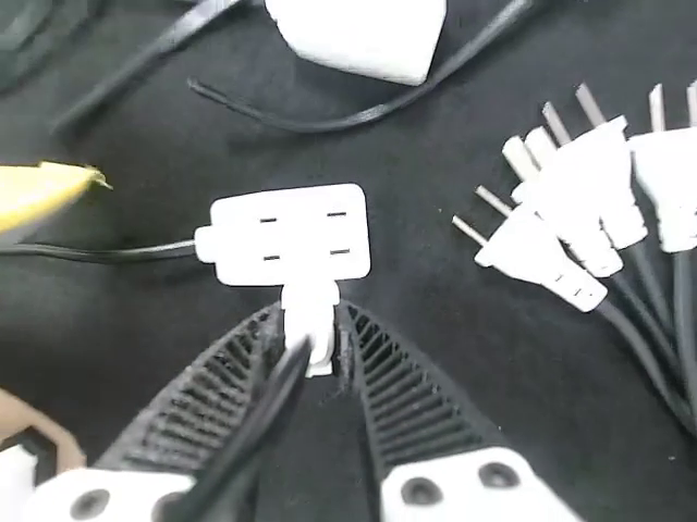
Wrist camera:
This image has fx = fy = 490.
- pixel <298, 66> distance from viewpoint: 17.0 cm.
- farther from camera (the white plug near <307, 317> vs pixel <224, 164>): Pixel <224, 164>.
- depth at the white outlet socket near <290, 234>: 14.5 cm.
- farthest of pixel <375, 432> and pixel <515, 164>: Pixel <515, 164>.
